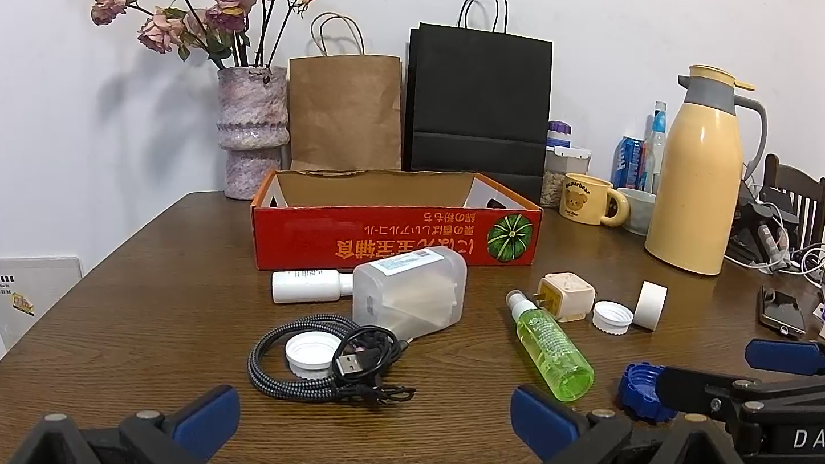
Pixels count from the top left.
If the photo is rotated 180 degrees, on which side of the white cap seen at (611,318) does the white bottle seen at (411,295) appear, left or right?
right
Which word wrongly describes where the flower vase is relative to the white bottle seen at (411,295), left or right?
right
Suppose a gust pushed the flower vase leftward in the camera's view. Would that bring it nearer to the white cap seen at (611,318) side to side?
no
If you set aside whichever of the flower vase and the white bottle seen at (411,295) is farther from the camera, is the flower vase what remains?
no
